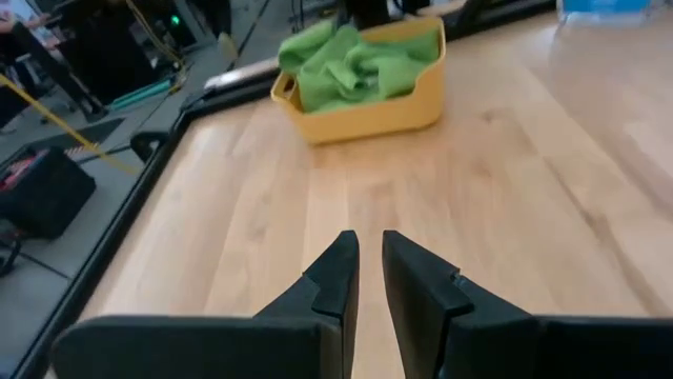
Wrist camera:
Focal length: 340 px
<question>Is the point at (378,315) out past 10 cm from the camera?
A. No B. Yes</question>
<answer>B</answer>
